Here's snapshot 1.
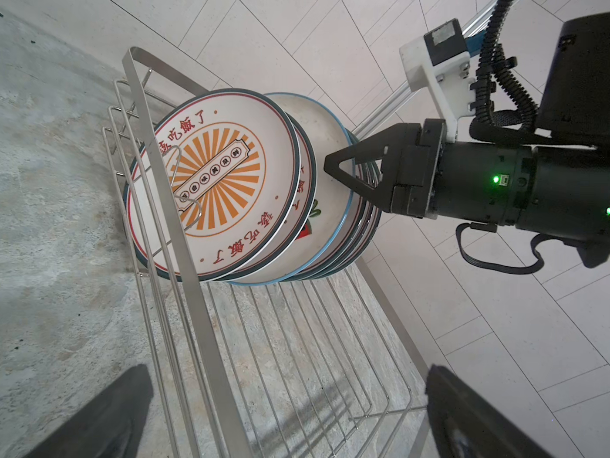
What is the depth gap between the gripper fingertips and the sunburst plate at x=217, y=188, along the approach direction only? Approx. 19.6 centimeters.
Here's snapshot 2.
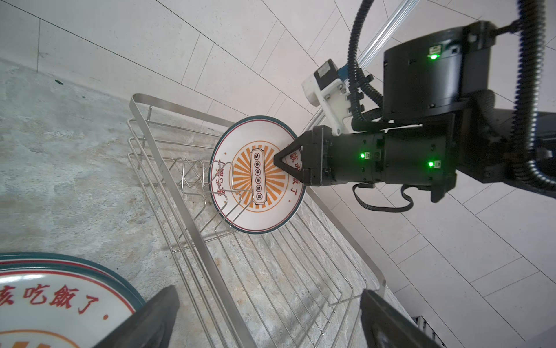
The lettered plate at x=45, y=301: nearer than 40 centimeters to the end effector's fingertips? Yep.
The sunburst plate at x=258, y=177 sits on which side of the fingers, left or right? Left.
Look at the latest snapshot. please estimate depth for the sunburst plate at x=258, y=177 Approx. 33.2 centimeters.
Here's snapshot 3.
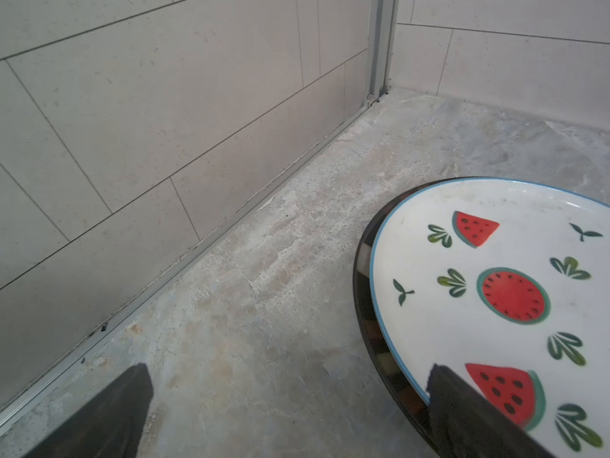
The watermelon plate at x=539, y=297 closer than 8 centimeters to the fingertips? Nope.
